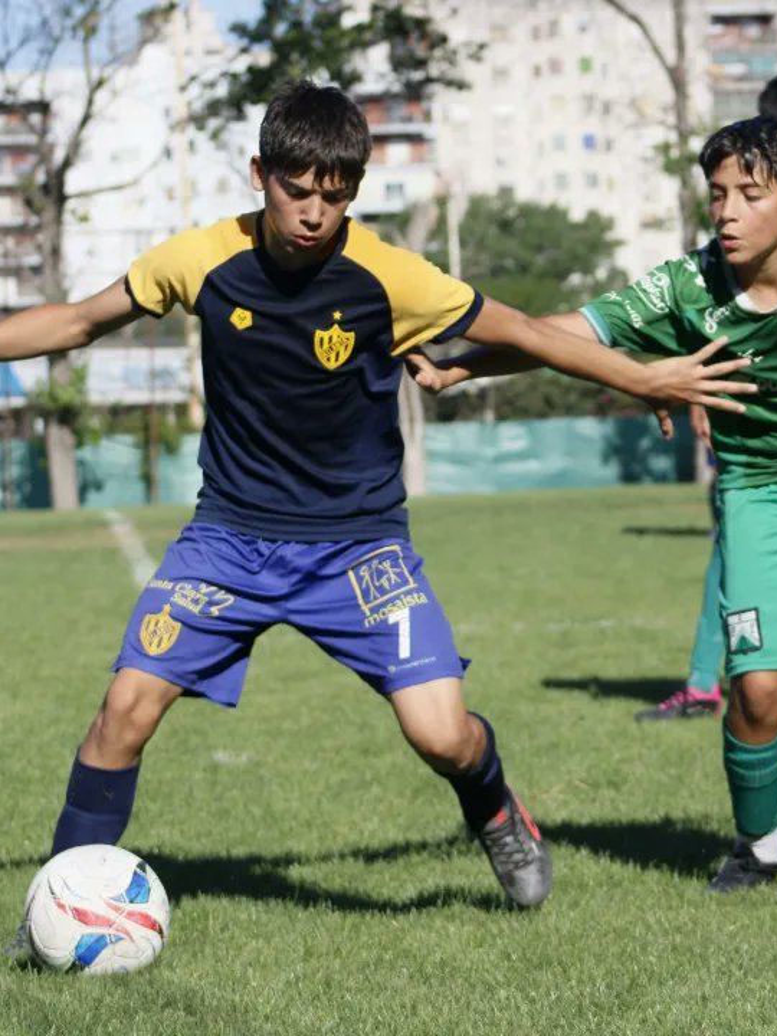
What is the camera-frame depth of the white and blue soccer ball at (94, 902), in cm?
464.5
